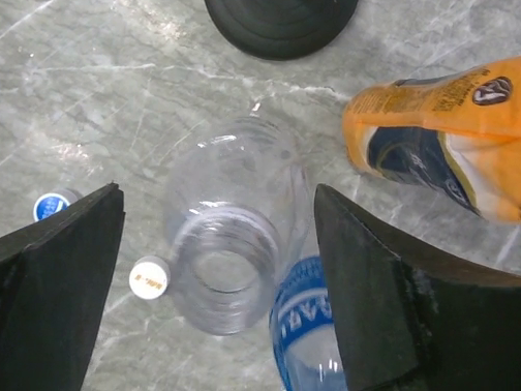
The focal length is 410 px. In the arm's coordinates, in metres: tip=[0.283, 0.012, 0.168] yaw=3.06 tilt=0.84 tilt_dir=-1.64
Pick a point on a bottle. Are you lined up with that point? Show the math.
Bottle: pixel (252, 167)
Spot straight below the gripper: (229, 161)
Gap right in the picture: about 0.017 m
Gap up in the picture: about -0.004 m
Picture right, in the arm's axes = (cos(yaw), sin(yaw)) = (cos(3.06), sin(3.06)) = (-0.997, 0.082)
Picture up, in the arm's axes = (-sin(yaw), cos(yaw)) = (-0.082, -0.997)
Move = gap right * picture right + gap up * picture up = 0.017 * (-0.997, 0.082) + (-0.004) * (-0.082, -0.997) = (-0.017, 0.005) m
Target = tip + move = (0.283, 0.012) + (-0.017, 0.005) = (0.266, 0.017) m
Length of the move = sqrt((-0.017)^2 + 0.005^2) = 0.018 m
Lined up (within 0.02 m)? 0.018 < 0.02, so yes
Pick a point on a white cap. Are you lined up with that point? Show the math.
White cap: pixel (149, 274)
Spot straight below the gripper: (229, 161)
Gap right in the picture: about -0.060 m
Gap up in the picture: about -0.085 m
Picture right, in the arm's axes = (cos(yaw), sin(yaw)) = (cos(3.06), sin(3.06)) = (-0.997, 0.082)
Picture up, in the arm's axes = (-sin(yaw), cos(yaw)) = (-0.082, -0.997)
Move = gap right * picture right + gap up * picture up = -0.060 * (-0.997, 0.082) + (-0.085) * (-0.082, -0.997) = (0.067, 0.080) m
Target = tip + move = (0.283, 0.012) + (0.067, 0.080) = (0.350, 0.092) m
Length of the move = sqrt(0.067^2 + 0.080^2) = 0.104 m
Lined up (within 0.02 m)? 0.104 >= 0.02, so no
